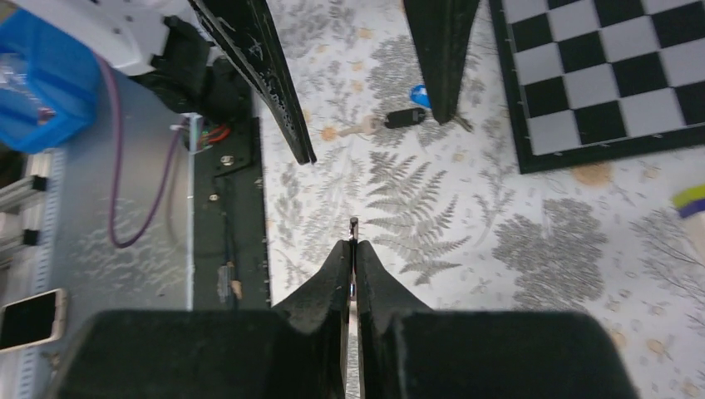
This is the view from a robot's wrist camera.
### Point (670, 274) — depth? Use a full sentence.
Along the camera's viewing axis, point (670, 274) is 27.5 centimetres out.

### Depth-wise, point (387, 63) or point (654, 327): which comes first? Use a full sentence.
Of point (387, 63) and point (654, 327), nearest the camera position is point (654, 327).

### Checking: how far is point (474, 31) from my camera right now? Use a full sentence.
The range from the camera to point (474, 31) is 39.4 centimetres.

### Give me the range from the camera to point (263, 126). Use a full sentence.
The range from the camera to point (263, 126) is 48.9 centimetres.

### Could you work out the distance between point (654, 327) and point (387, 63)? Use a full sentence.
As the crow flies, point (654, 327) to point (387, 63) is 36.2 centimetres.

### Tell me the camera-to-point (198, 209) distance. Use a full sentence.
The z-distance from the camera to point (198, 209) is 49.9 centimetres.

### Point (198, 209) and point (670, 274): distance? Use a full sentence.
The real-world distance between point (198, 209) and point (670, 274) is approximately 51.7 centimetres.

